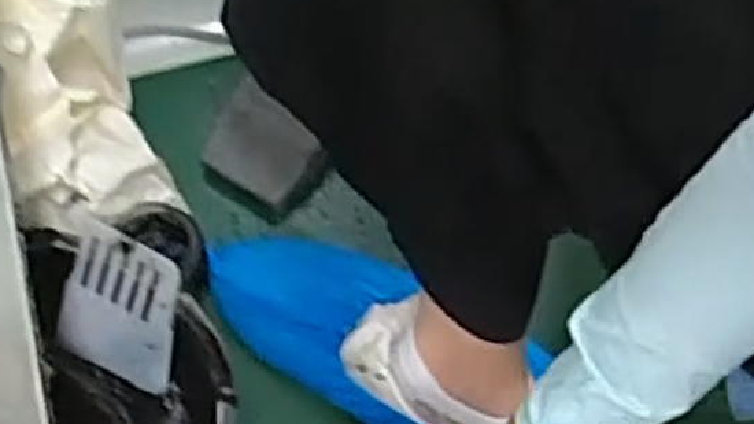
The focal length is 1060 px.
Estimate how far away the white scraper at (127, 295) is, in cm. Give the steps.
Edge pixels: (88, 216), (161, 395)
Physical size ≈ 12.8 cm
Size in pixels = √((161 - 88)² + (395 - 216)²) = 193 px
Depth = focal length × physical size / size in pixels = 1060 × 12.8 / 193 = 70.3 cm
